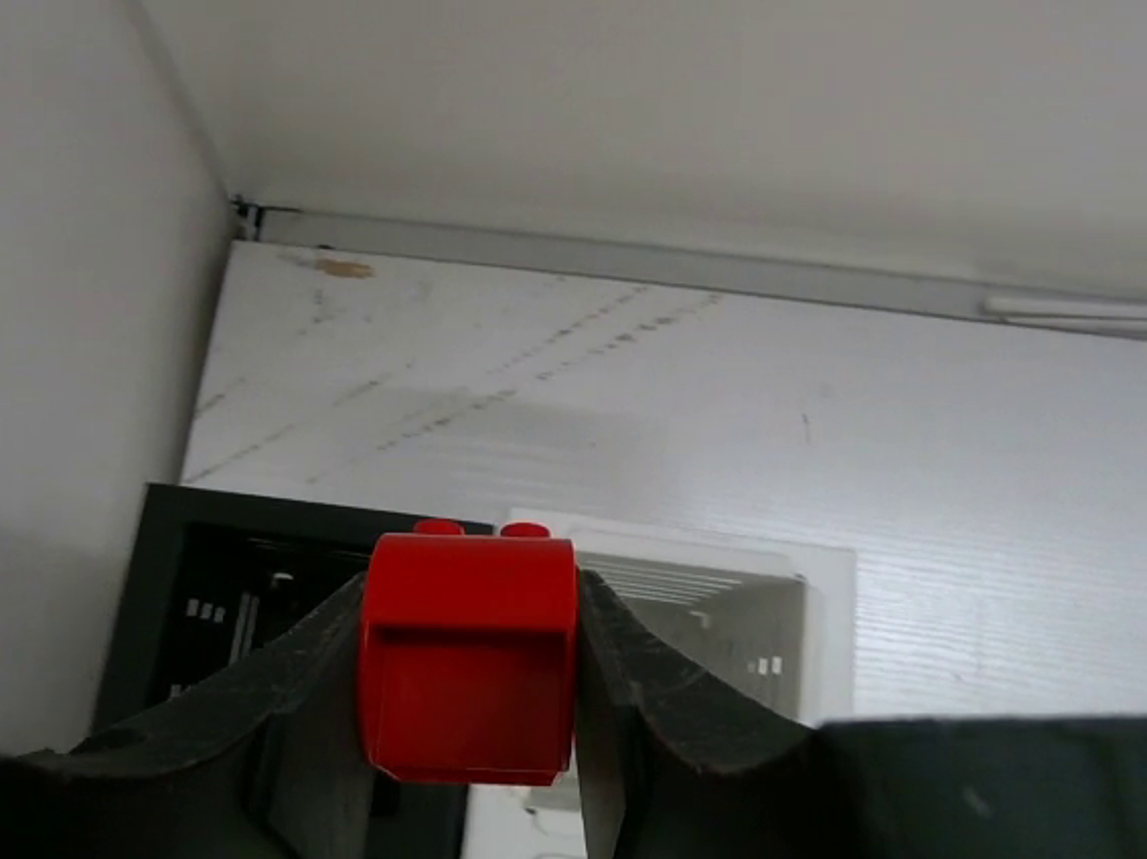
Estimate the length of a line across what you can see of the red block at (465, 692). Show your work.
True size ≈ 3.7 cm
Edge pixels: (462, 781), (472, 538)
Apparent size = √((472 − 462)² + (781 − 538)²) = 243 px
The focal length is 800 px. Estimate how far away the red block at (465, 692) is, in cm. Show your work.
Distance = focal length × true size ÷ apparent size = 800 × 3.7 ÷ 243 = 12.2 cm
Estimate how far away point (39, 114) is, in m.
0.26
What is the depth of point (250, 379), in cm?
38.3
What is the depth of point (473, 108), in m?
0.34
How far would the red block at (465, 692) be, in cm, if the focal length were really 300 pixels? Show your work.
Distance = focal length × true size ÷ apparent size = 300 × 3.7 ÷ 243 = 4.6 cm
